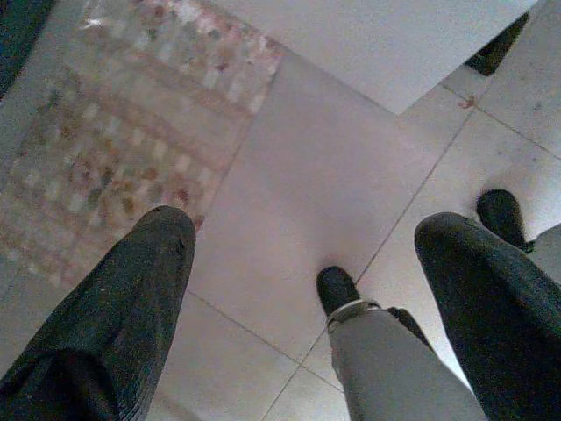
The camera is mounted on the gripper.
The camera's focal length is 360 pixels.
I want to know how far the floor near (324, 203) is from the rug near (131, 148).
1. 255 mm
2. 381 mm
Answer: 2
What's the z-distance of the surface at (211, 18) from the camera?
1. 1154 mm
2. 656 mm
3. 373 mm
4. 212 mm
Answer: 2
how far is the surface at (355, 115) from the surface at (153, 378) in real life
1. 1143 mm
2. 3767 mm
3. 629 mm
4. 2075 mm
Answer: 3
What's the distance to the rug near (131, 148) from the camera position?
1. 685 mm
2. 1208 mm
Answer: 1
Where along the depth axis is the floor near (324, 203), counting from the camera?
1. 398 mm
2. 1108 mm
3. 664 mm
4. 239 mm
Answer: 3
